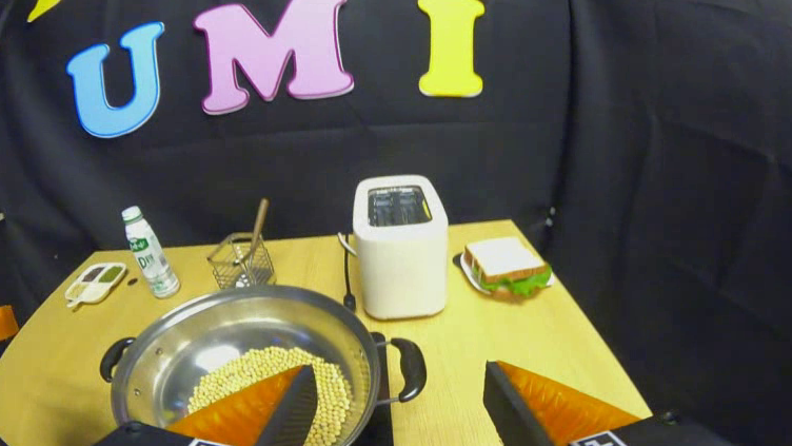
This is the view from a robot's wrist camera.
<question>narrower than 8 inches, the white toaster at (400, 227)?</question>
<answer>yes</answer>
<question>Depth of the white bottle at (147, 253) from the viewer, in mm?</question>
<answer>around 517 millimetres</answer>
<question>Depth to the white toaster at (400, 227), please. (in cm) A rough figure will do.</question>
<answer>around 44 centimetres</answer>
